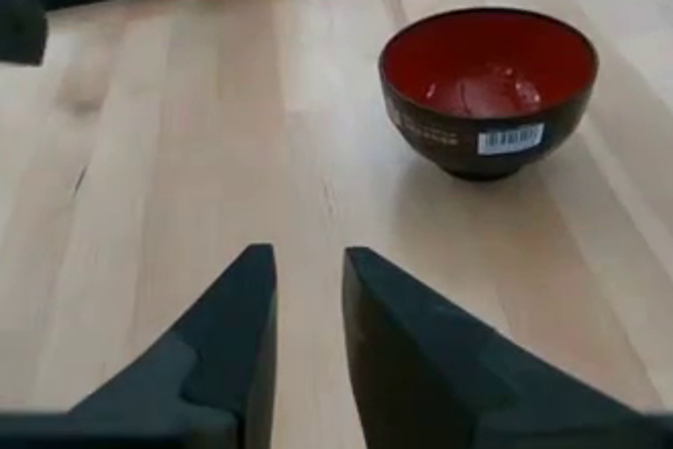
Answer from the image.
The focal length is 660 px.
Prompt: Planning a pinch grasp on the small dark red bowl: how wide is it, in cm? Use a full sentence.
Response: The width of the small dark red bowl is 10 centimeters.

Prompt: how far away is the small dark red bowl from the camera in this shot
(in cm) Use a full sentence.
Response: The distance between the lens and the small dark red bowl is 40 centimeters.

